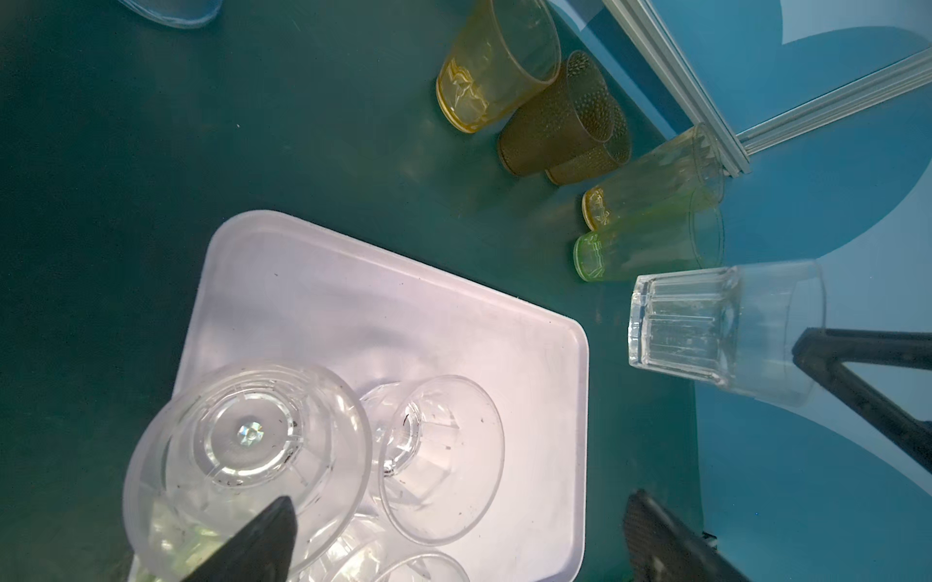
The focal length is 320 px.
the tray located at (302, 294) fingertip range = 177 mm
